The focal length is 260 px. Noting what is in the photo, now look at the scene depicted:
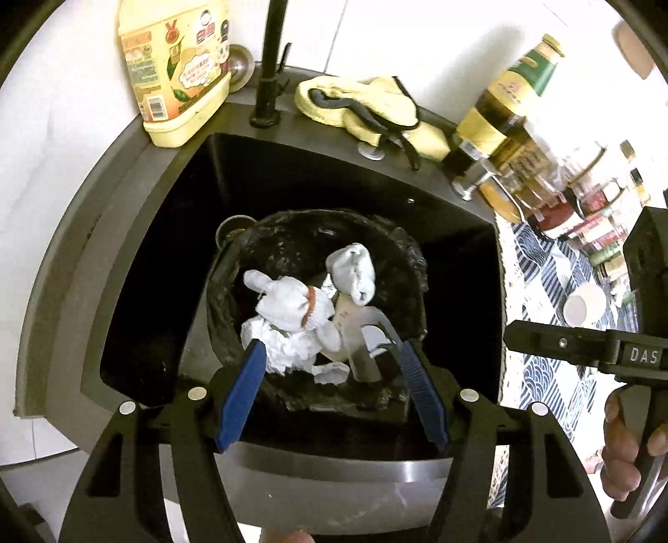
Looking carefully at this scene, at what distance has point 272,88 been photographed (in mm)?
220

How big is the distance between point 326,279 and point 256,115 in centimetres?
23.8

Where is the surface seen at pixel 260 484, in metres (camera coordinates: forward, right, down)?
(0.152, -0.060, 0.163)

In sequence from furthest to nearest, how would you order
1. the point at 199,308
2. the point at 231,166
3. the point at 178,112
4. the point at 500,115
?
the point at 199,308, the point at 231,166, the point at 500,115, the point at 178,112

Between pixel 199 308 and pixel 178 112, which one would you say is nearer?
pixel 178 112

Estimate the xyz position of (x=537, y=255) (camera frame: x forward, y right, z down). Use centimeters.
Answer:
(31.5, 32.1, -3.9)

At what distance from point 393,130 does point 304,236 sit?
0.187 m

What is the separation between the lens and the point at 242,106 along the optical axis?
0.274 metres

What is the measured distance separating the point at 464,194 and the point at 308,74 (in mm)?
275

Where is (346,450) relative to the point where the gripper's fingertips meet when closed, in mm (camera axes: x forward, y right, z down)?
(61, 10, 116)

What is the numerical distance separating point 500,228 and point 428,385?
32.3 cm

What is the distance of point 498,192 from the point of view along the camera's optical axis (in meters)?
0.296

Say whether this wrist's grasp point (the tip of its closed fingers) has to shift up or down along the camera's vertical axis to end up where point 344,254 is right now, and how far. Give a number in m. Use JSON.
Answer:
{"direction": "up", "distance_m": 0.069}

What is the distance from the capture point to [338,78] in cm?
25.4

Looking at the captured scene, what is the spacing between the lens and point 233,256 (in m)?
0.252

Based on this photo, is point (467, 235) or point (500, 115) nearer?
point (500, 115)

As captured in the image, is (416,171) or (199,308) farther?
(199,308)

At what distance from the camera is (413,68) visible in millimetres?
249

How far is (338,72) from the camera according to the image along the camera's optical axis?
27.9 centimetres

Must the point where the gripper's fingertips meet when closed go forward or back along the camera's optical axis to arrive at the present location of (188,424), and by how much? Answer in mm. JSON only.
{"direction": "back", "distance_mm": 73}

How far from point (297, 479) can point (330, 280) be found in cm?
24.9

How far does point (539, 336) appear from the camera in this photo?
0.346ft

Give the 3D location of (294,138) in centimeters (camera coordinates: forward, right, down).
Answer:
(27.2, -4.9, -17.0)

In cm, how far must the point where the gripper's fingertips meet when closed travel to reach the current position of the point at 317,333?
17.5

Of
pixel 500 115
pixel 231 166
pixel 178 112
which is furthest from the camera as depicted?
pixel 231 166

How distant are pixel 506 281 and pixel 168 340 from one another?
0.443 m

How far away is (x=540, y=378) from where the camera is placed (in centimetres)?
24.8
